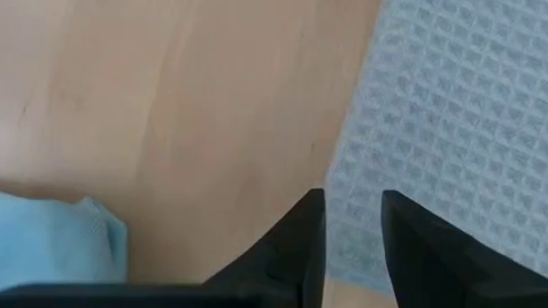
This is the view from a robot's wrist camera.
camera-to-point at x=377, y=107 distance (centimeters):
13.8
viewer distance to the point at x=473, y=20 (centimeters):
13.2
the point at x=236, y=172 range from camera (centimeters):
14.8
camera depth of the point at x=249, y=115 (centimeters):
14.8
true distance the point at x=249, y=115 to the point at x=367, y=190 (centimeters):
5.3
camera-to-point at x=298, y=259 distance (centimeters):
6.6
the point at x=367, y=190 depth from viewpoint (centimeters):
13.8
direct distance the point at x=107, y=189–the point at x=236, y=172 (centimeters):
5.4
